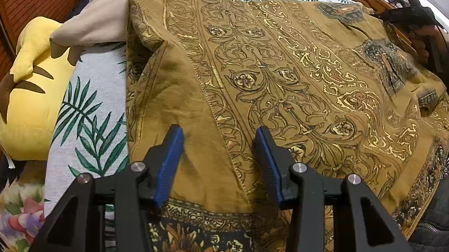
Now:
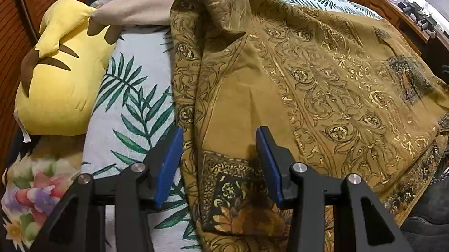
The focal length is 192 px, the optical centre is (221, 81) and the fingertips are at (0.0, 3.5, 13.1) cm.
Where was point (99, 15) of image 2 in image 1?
[57, 36]
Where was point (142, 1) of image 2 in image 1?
[99, 17]
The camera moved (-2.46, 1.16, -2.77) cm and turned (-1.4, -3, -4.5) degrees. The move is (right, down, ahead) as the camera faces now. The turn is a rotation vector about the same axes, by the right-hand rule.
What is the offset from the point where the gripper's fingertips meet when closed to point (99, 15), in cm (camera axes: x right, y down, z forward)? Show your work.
In image 1: (57, 36)
Lens distortion: too large to triangulate
Depth ≈ 19.2 cm
Right of the camera ≈ -15.1 cm
Down from the camera ≈ -8.2 cm
Offset = (right, down, depth) - fingertips = (-15.1, -8.2, 19.2) - (0.0, 3.5, 13.1) = (-15.1, -11.7, 6.1) cm
Is that point where the fingertips would close? no
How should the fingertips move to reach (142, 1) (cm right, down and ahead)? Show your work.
In image 1: (99, 17)
Lens distortion: too large to triangulate
Depth ≈ 20.6 cm
Right of the camera ≈ -9.7 cm
Down from the camera ≈ -9.8 cm
Offset = (right, down, depth) - fingertips = (-9.7, -9.8, 20.6) - (0.0, 3.5, 13.1) = (-9.7, -13.3, 7.5) cm
Is that point where the fingertips would close? no
